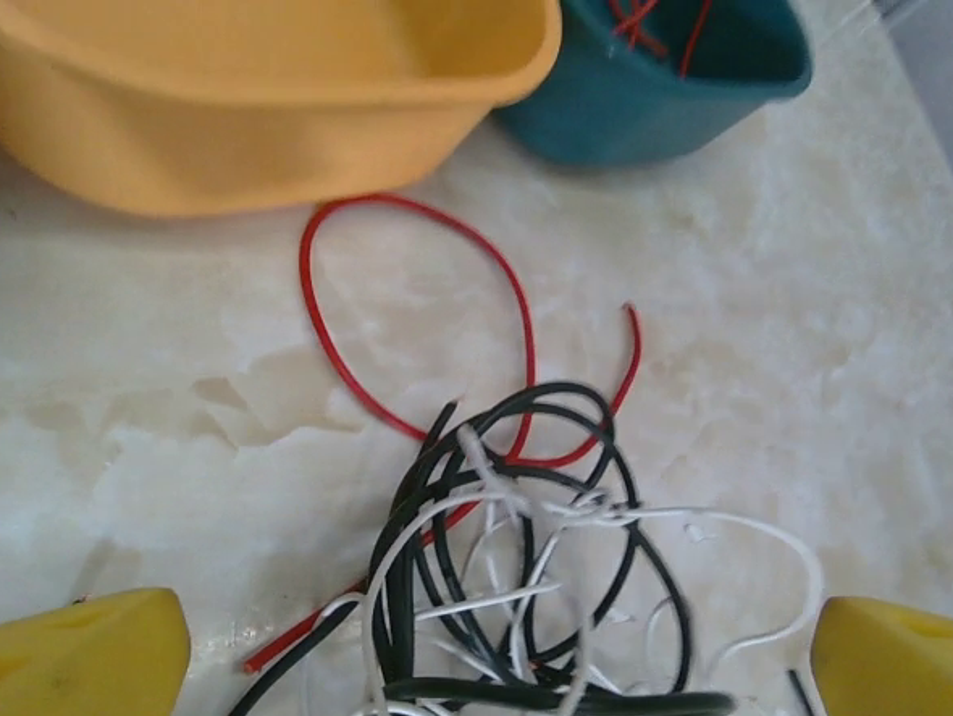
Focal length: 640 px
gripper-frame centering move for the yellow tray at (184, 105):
6.1cm left, 6.8cm up
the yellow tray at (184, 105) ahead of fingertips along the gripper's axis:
6.4cm
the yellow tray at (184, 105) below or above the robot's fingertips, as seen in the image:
above
